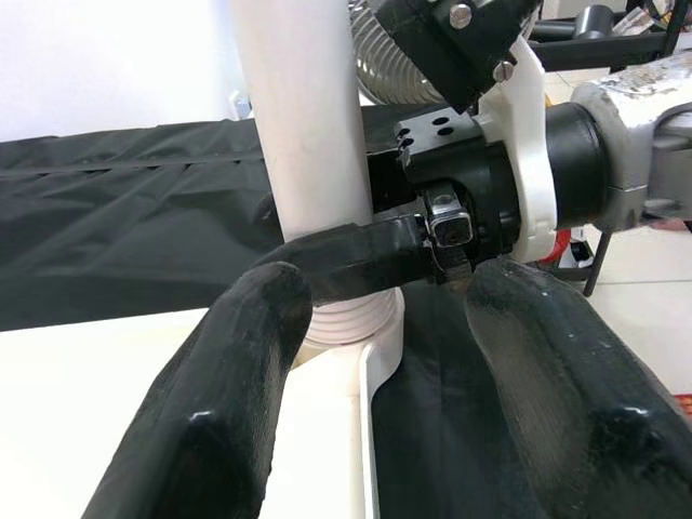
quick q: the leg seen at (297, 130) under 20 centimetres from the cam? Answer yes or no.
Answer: yes
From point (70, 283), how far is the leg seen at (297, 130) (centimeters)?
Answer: roughly 22 centimetres
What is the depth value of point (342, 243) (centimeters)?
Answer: Roughly 15 centimetres from the viewpoint.
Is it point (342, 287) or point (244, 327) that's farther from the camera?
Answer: It's point (342, 287).
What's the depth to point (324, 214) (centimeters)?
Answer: Somewhere near 16 centimetres.
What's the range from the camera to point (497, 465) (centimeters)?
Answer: Depth: 17 centimetres.
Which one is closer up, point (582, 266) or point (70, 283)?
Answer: Point (70, 283) sits closer.
